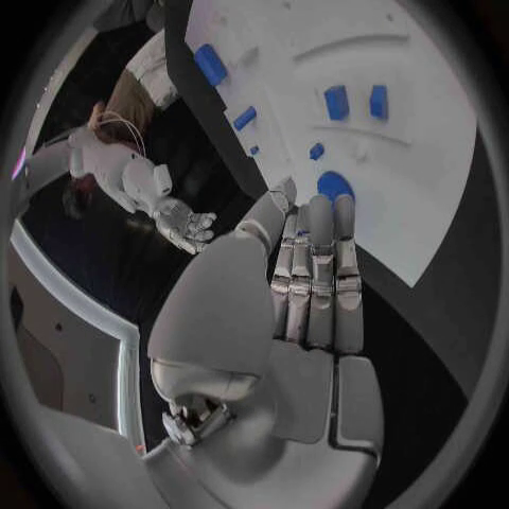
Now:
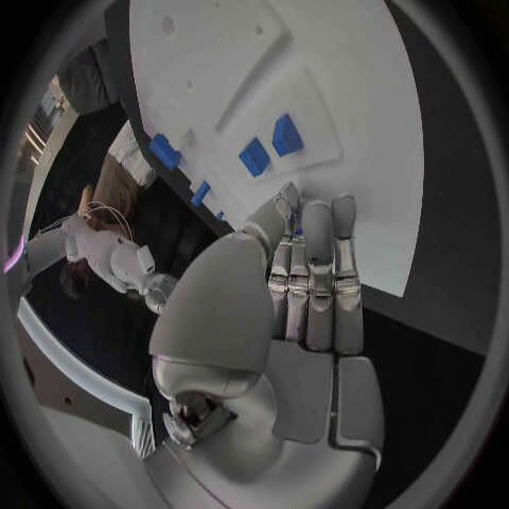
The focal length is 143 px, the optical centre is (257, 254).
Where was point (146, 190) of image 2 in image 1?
[163, 111]
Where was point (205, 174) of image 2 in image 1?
[254, 101]
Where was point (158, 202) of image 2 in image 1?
[174, 126]
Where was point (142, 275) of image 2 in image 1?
[156, 196]
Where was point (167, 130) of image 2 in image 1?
[221, 41]
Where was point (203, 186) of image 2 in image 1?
[248, 111]
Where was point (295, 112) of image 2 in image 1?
[391, 90]
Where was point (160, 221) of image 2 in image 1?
[173, 146]
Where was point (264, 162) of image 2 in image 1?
[345, 112]
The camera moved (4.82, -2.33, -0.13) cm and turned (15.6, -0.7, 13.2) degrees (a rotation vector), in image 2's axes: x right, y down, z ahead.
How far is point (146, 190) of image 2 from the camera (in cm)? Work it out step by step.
Same point in image 1: (163, 111)
Lens distortion: too large to triangulate
Depth by eye ≈ 75.1 cm
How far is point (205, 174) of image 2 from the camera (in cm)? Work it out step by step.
Same point in image 1: (254, 101)
Lens distortion: too large to triangulate
Depth by eye ≈ 21.3 cm
